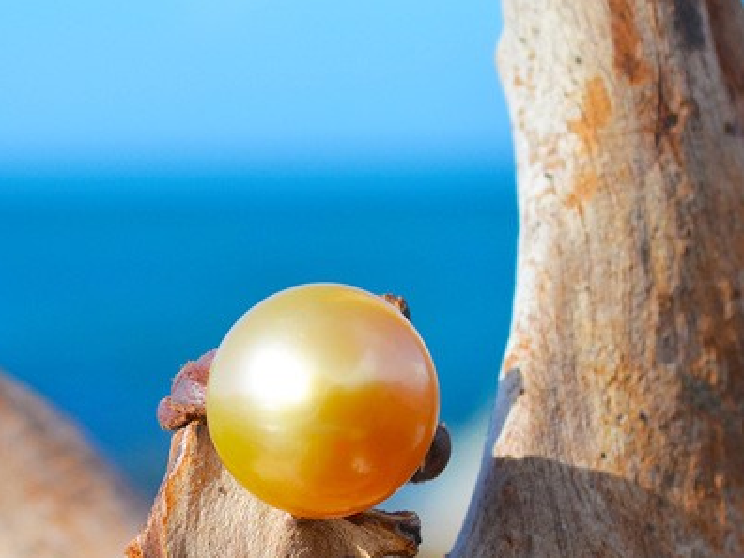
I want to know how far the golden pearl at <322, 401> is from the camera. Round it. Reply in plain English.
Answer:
The estimated depth of the golden pearl at <322, 401> from the camera is 12cm.
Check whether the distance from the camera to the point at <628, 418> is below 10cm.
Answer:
No
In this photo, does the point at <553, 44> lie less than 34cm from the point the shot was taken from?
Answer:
Yes
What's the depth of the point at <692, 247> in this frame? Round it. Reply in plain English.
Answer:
The camera is separated from the point at <692, 247> by 13cm.
